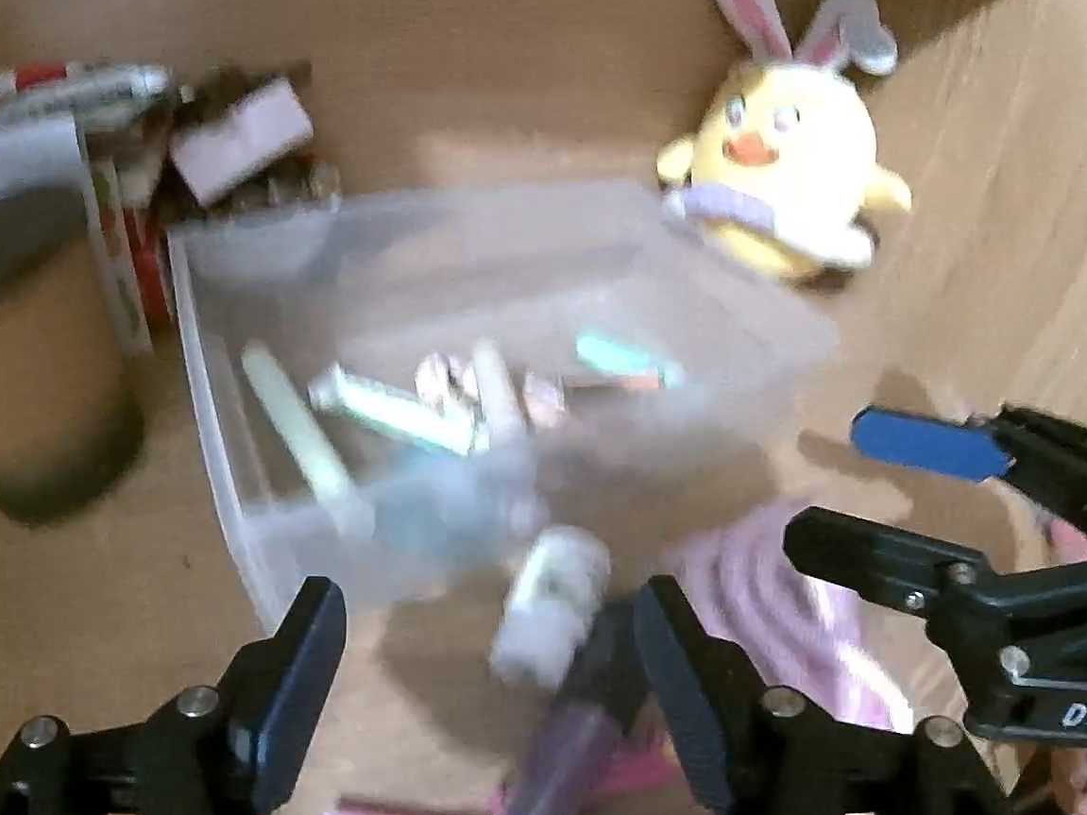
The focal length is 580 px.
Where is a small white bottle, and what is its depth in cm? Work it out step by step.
Position in the image: (551, 600)
Edges: (508, 591), (593, 625)
Span in the image = √((593 − 508)² + (625 − 591)²) = 92 px
Actual span ≈ 3.0 cm
Depth = focal length × actual span / span in the image = 580 × 3.0 / 92 = 18.9 cm
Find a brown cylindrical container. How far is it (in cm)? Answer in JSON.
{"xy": [21, 359], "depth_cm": 14.3}
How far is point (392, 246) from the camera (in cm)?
26.8
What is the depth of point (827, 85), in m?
0.315
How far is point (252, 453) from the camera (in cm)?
23.0
